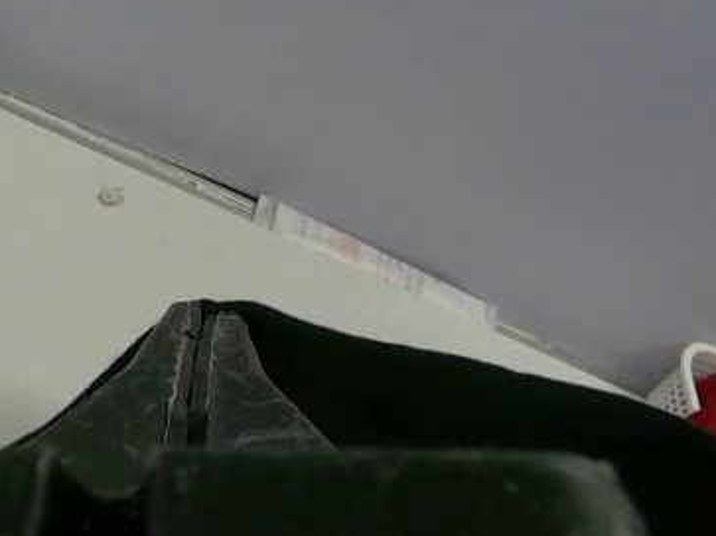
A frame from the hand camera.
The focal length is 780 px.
- Let me know the depth of the surface at <425, 334>. (Unit: millimetres)
- ~866 mm.
- From the camera's point of view, is the surface at <553, 341> or the surface at <296, 255> farther away?
- The surface at <553, 341>.
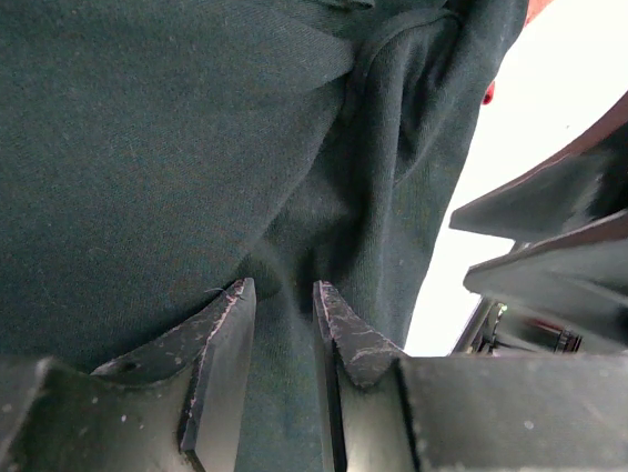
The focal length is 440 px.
- Let me know the depth of the surface at <139, 99>. (Unit: millimetres)
- ~103 mm.
- From the camera's point of view, is the surface at <251, 292> or the surface at <290, 321> farther away?
- The surface at <290, 321>.
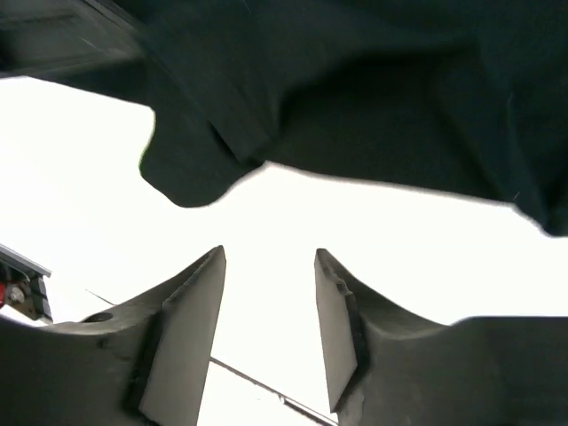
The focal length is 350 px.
- Let me know the depth of the surface at <114, 190>. (Unit: millimetres)
- ~280 mm.
- From the camera's point of view, is the surface at <504, 82> or the surface at <75, 280> farther away?
- The surface at <75, 280>.
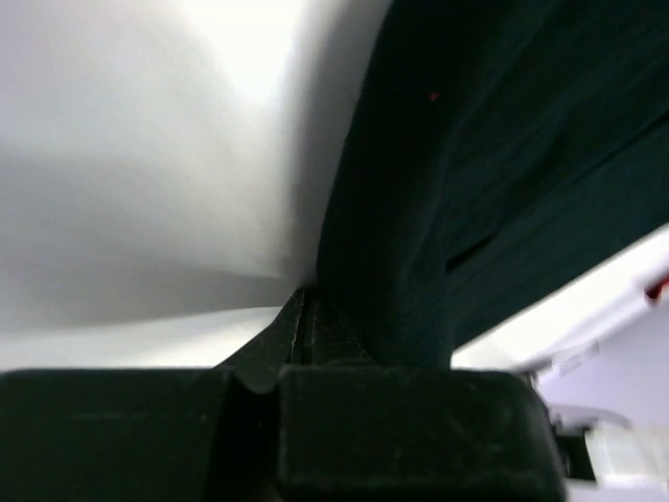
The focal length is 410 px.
- Let me know the depth of the surface at <553, 274>. (Unit: millimetres)
- ~247 mm.
- From the camera's point of view, is the surface at <610, 323> or the surface at <234, 310> farther away?
- The surface at <610, 323>.
